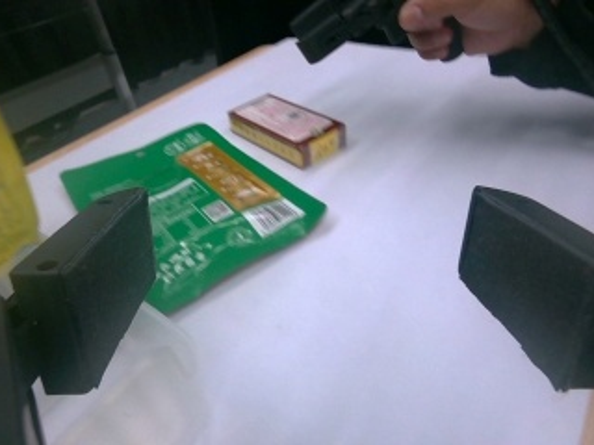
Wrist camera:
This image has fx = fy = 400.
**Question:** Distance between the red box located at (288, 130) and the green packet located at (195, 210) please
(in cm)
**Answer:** About 12.7 cm.

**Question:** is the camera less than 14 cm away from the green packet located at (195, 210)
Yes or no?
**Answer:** No

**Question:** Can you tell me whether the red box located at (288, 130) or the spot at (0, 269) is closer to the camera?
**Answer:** The spot at (0, 269) is closer.

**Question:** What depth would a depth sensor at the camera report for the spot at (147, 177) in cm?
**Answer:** Its depth is about 38.5 cm.

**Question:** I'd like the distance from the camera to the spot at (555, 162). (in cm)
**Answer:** I'd say 35.7 cm.

